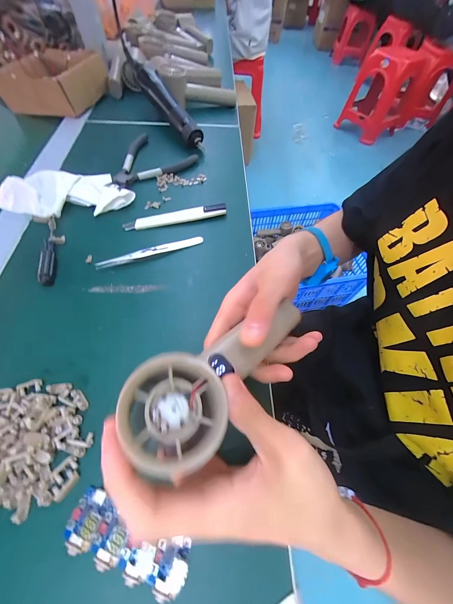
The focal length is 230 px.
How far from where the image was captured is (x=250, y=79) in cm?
151.5

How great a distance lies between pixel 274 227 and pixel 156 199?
30.68 inches

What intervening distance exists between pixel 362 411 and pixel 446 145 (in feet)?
0.948

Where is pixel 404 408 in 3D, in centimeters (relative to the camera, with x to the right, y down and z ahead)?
(19.2, 11.5, 24.5)

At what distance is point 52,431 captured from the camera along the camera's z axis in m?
0.186

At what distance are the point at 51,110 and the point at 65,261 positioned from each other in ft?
1.203

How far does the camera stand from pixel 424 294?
21.5 centimetres

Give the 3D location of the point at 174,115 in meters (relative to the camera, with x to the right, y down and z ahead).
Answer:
(-0.088, -0.317, 0.388)

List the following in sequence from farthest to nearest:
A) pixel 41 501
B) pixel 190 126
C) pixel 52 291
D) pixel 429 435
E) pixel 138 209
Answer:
pixel 190 126 > pixel 138 209 > pixel 52 291 > pixel 429 435 > pixel 41 501

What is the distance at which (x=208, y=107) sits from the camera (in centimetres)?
47.3

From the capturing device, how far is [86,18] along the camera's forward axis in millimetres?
534

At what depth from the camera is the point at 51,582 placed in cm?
20.6

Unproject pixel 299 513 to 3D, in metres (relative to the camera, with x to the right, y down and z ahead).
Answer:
(0.041, 0.120, 0.129)

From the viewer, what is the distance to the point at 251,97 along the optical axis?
5.299 feet

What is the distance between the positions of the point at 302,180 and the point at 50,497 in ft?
7.012

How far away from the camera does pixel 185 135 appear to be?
39.4 cm

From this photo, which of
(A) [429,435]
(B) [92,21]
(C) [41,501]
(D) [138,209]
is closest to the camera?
(C) [41,501]

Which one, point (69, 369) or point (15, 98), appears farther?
point (15, 98)

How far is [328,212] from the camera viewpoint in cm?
100.1

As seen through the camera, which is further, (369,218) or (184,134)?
(184,134)

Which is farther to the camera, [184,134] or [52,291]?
[184,134]

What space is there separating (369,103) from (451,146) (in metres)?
2.392

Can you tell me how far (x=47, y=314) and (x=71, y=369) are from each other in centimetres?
7.7
